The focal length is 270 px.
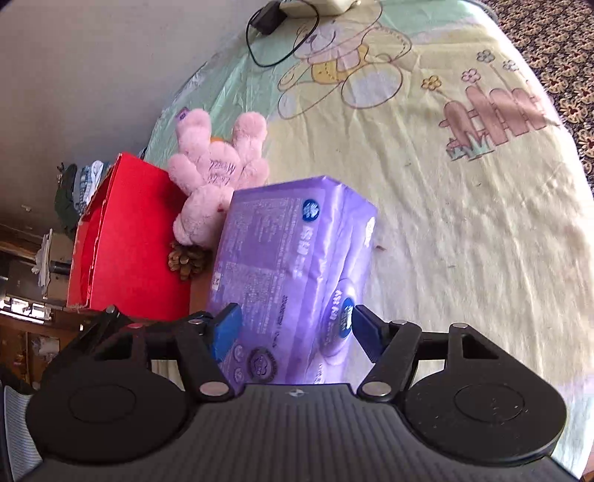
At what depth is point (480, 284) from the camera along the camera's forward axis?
0.439 feet

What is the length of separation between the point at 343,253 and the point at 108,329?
146 millimetres

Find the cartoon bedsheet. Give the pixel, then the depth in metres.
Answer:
(464, 230), 0.147 metres

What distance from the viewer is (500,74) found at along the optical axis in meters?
0.141

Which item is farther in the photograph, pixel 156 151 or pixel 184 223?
pixel 156 151

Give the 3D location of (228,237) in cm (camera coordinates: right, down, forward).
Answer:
(-4.2, -0.2, 16.3)

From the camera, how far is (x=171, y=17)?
39.3 cm

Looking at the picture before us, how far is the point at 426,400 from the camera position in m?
0.050

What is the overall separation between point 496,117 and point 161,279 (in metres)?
0.356

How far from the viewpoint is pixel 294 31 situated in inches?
13.31

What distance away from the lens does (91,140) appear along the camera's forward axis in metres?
0.732

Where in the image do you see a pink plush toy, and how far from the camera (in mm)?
(219, 171), 247 mm

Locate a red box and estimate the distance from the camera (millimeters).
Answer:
[126,237], 263 millimeters

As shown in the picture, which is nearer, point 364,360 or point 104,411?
point 104,411

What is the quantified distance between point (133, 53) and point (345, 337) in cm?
72.4

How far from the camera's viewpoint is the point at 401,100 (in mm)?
196

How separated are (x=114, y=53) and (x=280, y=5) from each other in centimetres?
42.9

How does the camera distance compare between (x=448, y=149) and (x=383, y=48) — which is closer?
(x=448, y=149)

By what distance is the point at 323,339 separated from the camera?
0.121m

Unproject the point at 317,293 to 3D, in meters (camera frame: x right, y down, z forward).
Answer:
(0.009, 0.023, 0.118)

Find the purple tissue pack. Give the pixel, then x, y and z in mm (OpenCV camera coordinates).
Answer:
(293, 267), at (-2, 12, 124)
